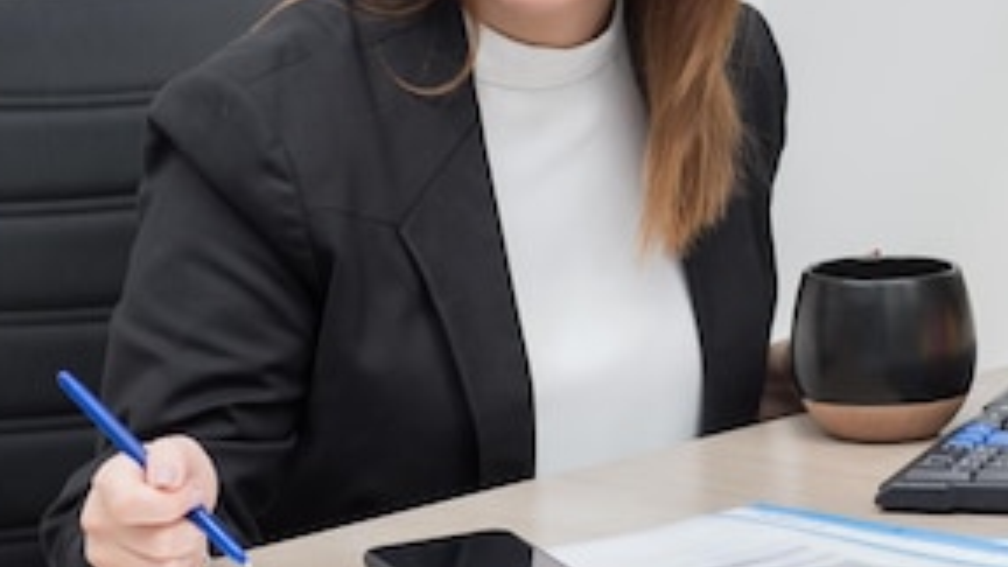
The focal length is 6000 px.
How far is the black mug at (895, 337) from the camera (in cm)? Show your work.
Opposite edges: (789, 349), (977, 349)
Actual span ≈ 9.4 cm
Span in pixels = 977 - 789 = 188 px
Distance from the camera = focal length * actual span / span in pixels = 6000 * 9.4 / 188 = 300.0 cm
